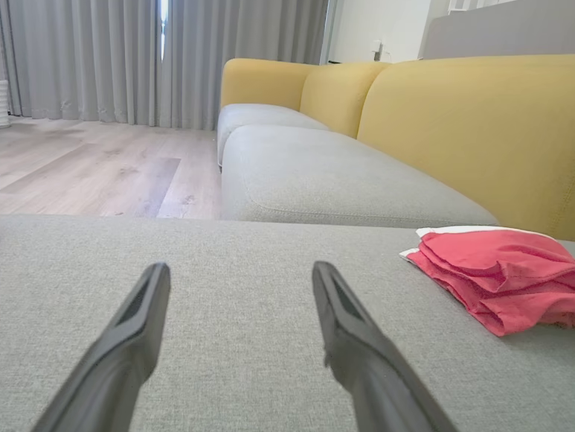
the surface at [155, 233] depth estimate (m) = 0.4
the curtains at [172, 34] depth estimate (m) = 3.4
distance from camera to the surface at [432, 47] (m) = 1.8
farther target (the surface at [466, 42], the surface at [333, 7]) = surface at [333, 7]
camera range to the surface at [263, 314] (m) = 0.3
closer: the surface at [167, 177] or the surface at [149, 297] = surface at [149, 297]
